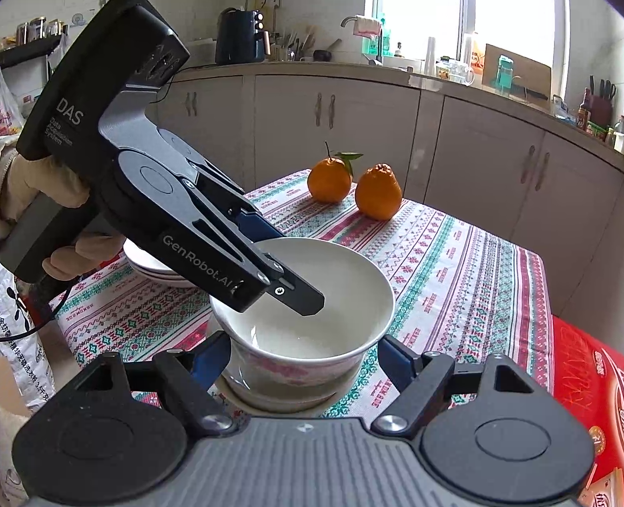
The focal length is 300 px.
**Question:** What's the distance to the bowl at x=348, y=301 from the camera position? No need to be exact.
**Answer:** Approximately 19cm

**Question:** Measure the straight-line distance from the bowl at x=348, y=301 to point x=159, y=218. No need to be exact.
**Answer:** Approximately 13cm

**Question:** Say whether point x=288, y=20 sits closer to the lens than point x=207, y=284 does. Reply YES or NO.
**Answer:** NO

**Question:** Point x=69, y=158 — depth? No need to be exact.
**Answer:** Approximately 9cm

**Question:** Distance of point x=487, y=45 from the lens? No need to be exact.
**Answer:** Approximately 96cm

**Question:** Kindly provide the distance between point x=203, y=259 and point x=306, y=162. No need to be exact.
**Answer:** Approximately 124cm

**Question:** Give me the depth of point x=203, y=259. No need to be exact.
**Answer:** Approximately 10cm

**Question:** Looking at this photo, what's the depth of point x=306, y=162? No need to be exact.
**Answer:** Approximately 127cm

